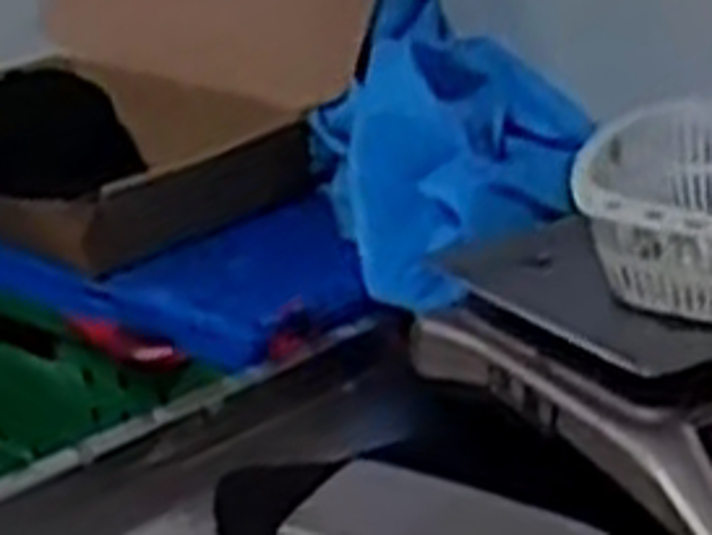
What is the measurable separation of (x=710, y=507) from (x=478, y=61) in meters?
0.49

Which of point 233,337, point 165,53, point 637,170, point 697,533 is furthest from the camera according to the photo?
point 165,53

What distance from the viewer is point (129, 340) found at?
1331mm

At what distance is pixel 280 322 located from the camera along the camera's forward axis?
1.29 meters

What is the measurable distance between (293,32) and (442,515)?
671 mm

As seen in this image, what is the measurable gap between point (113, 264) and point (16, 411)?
0.18 meters

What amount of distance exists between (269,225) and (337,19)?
10.18 inches

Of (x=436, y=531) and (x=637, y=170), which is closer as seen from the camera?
(x=436, y=531)

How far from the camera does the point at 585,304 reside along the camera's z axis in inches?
47.75

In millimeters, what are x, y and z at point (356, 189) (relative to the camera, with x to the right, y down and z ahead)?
(0, -59, 1385)

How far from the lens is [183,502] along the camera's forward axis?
1.16m

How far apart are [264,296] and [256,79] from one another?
397mm

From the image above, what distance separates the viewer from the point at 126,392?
1.39m

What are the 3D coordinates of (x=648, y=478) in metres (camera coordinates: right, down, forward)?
(0.174, 0.126, 1.107)

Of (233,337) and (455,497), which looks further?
(233,337)

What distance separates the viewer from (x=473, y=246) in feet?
4.14

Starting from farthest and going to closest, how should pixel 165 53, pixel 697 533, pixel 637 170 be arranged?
pixel 165 53 → pixel 637 170 → pixel 697 533

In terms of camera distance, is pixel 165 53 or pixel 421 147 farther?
pixel 165 53

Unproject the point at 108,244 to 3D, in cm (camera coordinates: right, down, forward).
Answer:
(-19.0, -1.8, 139.2)

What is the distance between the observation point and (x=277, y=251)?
4.692 feet

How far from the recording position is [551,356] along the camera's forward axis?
46.83 inches

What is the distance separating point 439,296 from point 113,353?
244 mm

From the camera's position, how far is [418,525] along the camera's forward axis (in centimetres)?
110.2
